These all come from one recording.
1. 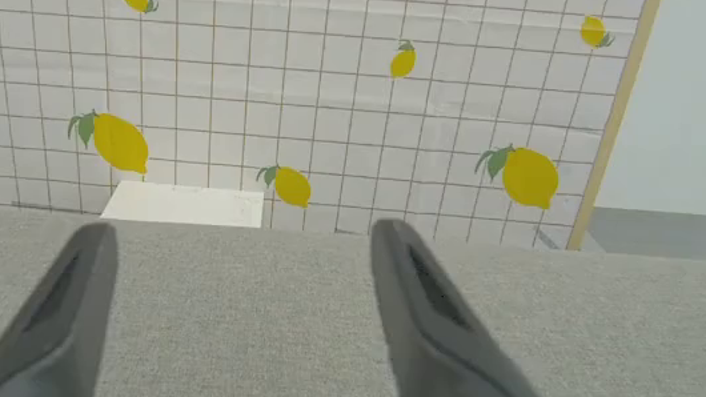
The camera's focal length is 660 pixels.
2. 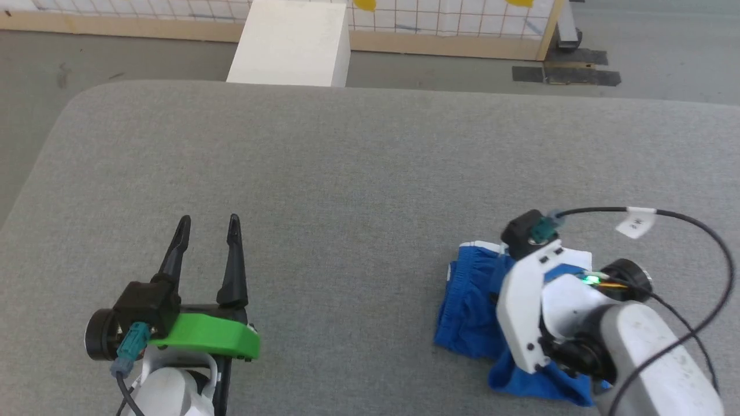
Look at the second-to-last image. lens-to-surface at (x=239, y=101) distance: 89 cm
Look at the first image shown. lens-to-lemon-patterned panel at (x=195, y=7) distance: 83 cm
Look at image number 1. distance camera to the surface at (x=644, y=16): 89 cm
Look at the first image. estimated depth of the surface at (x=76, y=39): 83 cm
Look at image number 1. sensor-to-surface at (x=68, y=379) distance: 8 cm
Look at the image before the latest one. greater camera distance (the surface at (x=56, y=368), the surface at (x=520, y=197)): The surface at (x=520, y=197)
